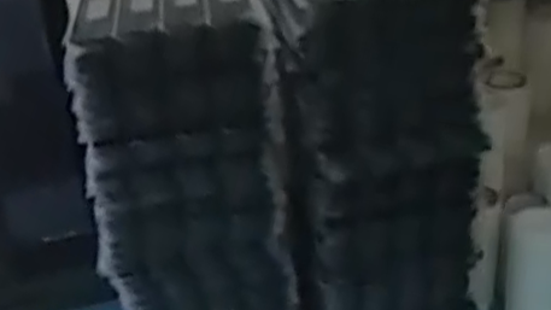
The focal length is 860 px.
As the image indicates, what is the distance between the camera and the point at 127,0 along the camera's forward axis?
1.65 metres

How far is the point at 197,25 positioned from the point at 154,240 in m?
0.43

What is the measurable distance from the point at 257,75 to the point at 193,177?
9.23 inches

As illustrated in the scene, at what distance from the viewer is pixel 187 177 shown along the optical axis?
1512 mm

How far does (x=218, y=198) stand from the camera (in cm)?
151.8

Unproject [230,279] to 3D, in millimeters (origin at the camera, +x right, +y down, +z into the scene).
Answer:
(-86, 239, 1644)

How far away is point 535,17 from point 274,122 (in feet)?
3.58

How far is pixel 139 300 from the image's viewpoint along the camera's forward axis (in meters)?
1.65

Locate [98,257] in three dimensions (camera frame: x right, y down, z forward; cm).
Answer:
(-31.5, 18.3, 152.8)

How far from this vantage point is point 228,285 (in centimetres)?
164.9

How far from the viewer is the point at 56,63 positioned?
1.90 m

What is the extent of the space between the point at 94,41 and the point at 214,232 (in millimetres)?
401

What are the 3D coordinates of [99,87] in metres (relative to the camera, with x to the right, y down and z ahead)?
(-0.306, -0.117, 1.503)

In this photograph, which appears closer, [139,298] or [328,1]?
[328,1]

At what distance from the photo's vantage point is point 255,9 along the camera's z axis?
155.3 cm

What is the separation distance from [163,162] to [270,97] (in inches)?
8.95

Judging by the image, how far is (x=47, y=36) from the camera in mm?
1906

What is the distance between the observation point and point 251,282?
1.64 m

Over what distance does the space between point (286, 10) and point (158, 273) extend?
0.55 meters
